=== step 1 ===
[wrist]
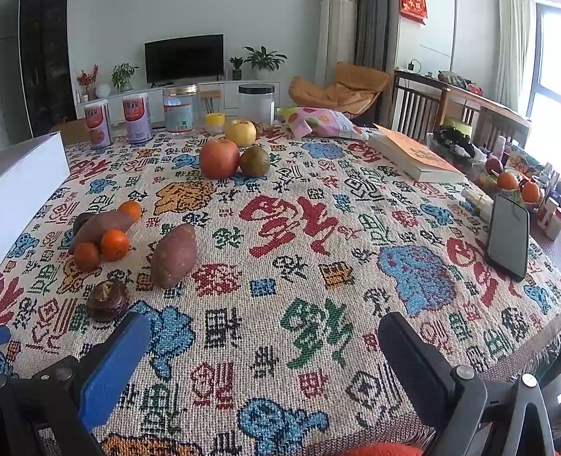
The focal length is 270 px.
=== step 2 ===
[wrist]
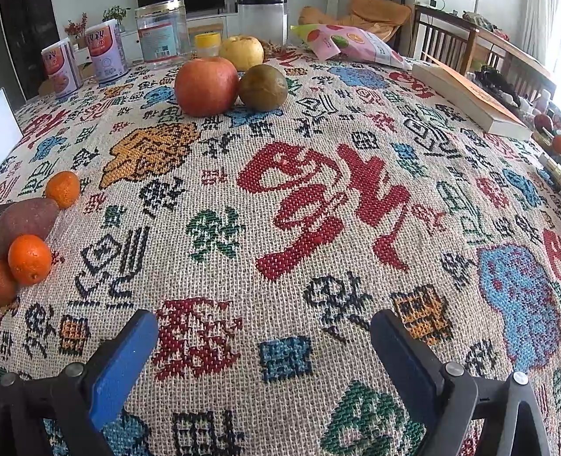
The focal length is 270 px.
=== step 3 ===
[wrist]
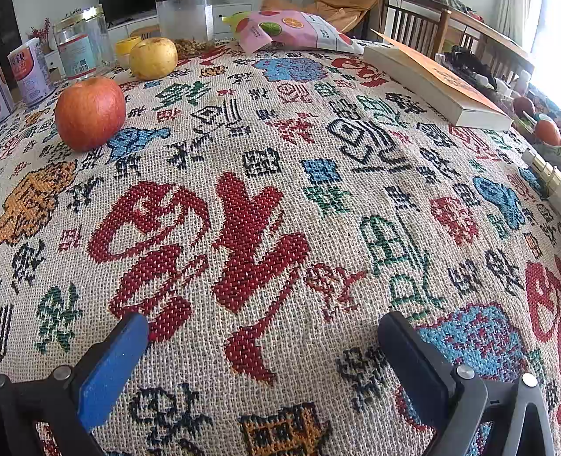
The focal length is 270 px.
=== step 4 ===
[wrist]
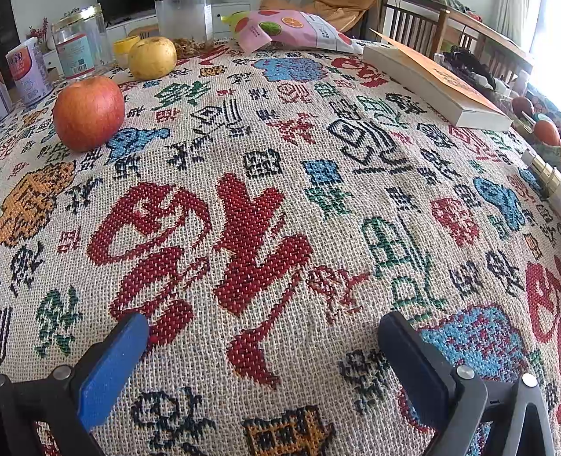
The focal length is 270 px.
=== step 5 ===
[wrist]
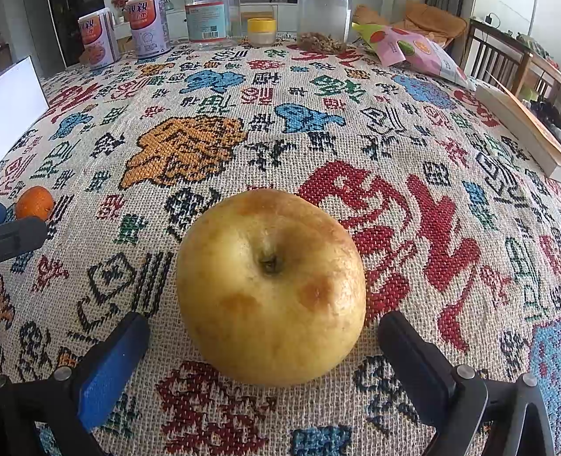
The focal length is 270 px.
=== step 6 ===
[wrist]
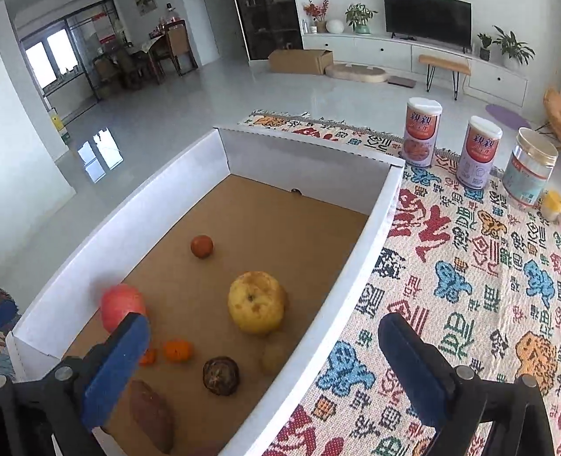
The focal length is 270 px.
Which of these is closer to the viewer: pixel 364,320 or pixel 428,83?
pixel 364,320
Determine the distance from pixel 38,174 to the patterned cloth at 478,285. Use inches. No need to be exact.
86
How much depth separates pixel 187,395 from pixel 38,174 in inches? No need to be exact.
40
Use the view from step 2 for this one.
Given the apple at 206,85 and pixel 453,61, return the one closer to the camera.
apple at 206,85
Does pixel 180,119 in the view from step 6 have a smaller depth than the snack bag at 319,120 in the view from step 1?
no
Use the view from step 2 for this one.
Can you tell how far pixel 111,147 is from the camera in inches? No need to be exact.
9
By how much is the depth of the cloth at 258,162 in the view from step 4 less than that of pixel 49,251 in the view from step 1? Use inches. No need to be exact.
3
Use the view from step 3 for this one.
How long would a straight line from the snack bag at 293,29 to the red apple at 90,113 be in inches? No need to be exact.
12
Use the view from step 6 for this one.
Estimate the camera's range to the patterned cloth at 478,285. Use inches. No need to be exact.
11
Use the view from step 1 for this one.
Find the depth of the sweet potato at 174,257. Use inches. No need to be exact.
9
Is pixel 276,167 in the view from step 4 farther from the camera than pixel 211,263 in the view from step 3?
yes
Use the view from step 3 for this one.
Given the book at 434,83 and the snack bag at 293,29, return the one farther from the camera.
snack bag
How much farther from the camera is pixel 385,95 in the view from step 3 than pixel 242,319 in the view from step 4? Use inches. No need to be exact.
6
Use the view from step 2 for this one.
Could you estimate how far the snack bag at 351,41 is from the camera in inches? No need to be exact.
14
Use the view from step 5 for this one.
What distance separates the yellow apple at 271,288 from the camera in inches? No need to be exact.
3
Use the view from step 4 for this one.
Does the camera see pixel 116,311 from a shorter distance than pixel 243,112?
yes
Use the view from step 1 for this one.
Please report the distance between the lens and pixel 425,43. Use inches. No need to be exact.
76
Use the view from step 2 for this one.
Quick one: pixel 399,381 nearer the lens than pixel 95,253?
yes
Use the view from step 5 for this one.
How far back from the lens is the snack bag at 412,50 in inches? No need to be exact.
12
